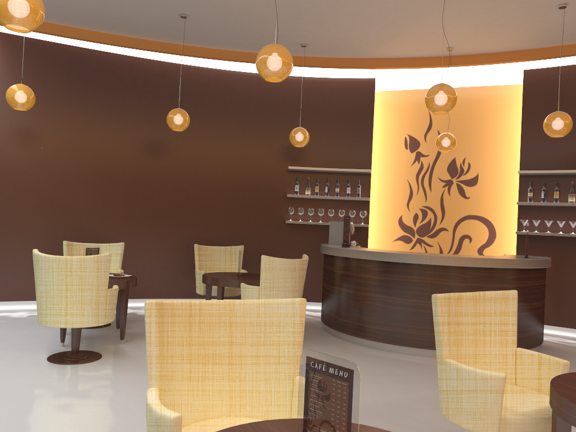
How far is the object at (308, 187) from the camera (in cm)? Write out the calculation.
Endpoints: (308, 177), (308, 195)
True size ≈ 28.6 cm
Size in the image = 195 - 177 = 18 px
Focal length ≈ 500 px
Distance from the camera = focal length * true size / size in the image = 500 * 28.6 / 18 = 794.4 cm
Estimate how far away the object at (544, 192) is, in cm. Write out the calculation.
Endpoints: (543, 182), (543, 202)
True size ≈ 28.6 cm
Size in the image = 202 - 182 = 20 px
Distance from the camera = focal length * true size / size in the image = 500 * 28.6 / 20 = 715.0 cm
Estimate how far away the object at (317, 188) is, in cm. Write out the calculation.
Endpoints: (317, 178), (317, 196)
True size ≈ 29.5 cm
Size in the image = 196 - 178 = 18 px
Distance from the camera = focal length * true size / size in the image = 500 * 29.5 / 18 = 819.4 cm
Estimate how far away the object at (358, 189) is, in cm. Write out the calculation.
Endpoints: (359, 179), (358, 197)
True size ≈ 29.5 cm
Size in the image = sqrt((359 - 358)^2 + (197 - 179)^2) = 18 px
Distance from the camera = focal length * true size / size in the image = 500 * 29.5 / 18 = 819.4 cm
